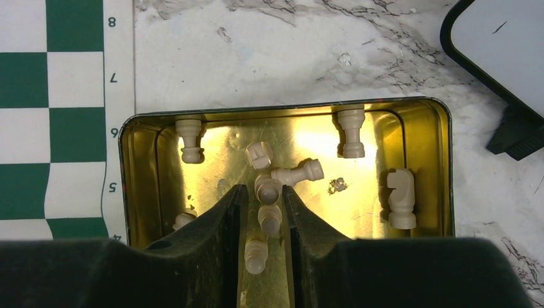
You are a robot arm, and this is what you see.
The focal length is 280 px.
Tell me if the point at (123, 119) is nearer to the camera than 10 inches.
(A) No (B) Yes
B
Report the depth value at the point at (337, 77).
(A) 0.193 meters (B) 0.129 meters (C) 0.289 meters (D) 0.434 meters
A
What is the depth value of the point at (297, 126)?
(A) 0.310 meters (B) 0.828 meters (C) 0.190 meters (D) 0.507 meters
C
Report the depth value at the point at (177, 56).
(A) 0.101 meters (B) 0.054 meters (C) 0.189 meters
C
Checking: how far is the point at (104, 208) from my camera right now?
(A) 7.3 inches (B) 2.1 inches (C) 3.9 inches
A
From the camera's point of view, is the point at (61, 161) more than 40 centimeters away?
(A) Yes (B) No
B
